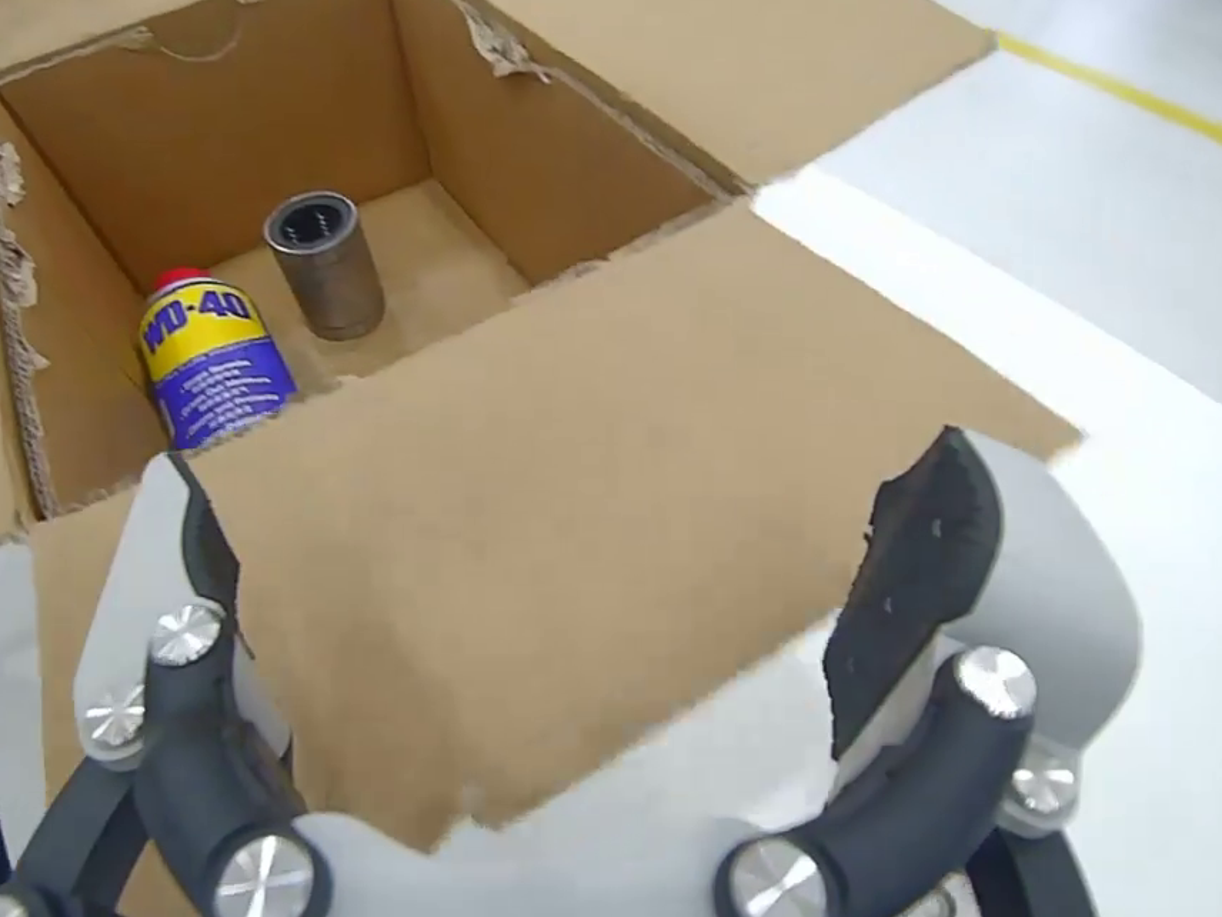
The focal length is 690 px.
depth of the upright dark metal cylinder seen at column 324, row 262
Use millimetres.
369 mm

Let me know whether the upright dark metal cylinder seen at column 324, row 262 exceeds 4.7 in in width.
No

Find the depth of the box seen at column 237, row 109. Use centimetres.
40.5 cm

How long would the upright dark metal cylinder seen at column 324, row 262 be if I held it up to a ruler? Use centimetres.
8.5 cm

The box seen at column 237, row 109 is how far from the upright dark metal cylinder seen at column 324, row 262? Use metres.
0.126 m

